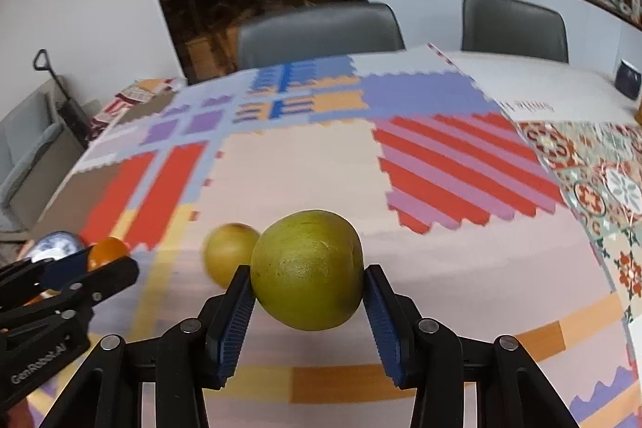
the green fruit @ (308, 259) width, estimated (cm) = 4.3
